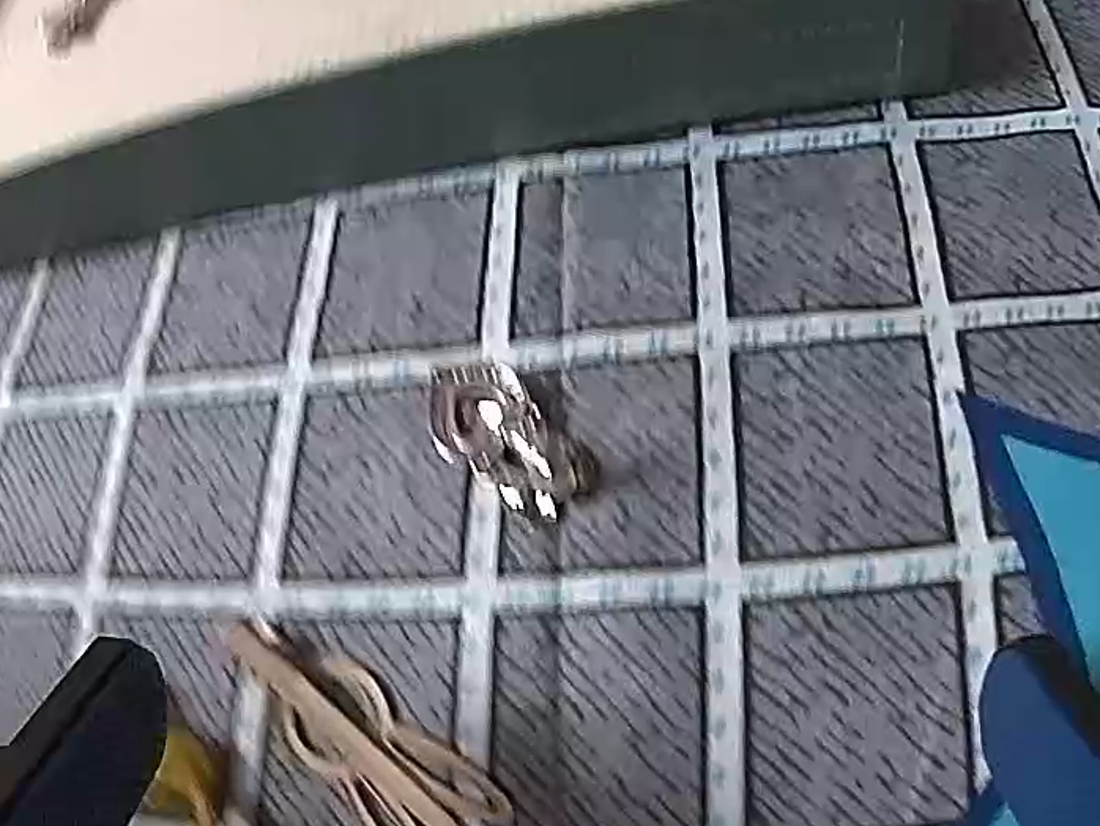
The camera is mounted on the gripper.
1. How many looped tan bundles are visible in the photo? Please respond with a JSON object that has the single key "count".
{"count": 1}
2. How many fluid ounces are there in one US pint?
16 US fluid ounces
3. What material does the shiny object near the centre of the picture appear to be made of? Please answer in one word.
Metal
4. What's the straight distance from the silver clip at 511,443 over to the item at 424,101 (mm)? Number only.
67
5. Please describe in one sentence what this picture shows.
A small shiny object and a looped tan bundle lie on a grey surface patterned with a pale grid, with the gripper's fingertips visible at the lower edges and a large pale and dark green object along the top.
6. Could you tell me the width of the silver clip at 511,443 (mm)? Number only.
21
